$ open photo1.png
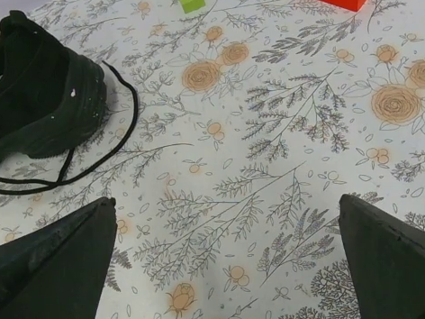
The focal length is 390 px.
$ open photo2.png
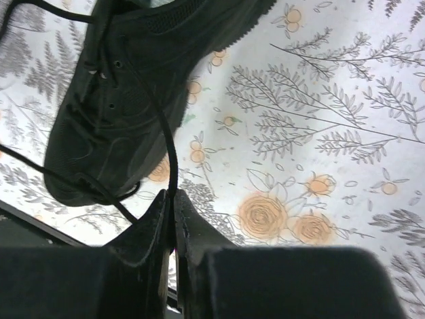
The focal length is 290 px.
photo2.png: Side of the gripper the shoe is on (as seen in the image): left
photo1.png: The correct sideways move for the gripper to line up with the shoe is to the left.
